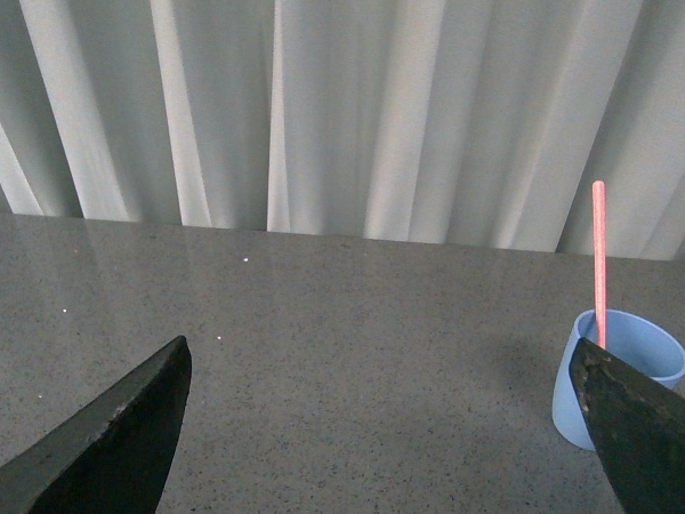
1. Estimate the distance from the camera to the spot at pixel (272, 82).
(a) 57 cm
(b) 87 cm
a
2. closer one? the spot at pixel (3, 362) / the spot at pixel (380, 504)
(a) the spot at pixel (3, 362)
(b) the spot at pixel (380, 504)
b
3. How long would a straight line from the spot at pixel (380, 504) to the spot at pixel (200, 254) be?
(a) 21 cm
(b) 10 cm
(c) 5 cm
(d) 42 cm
d
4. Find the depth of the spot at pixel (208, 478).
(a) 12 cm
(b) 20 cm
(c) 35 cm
c
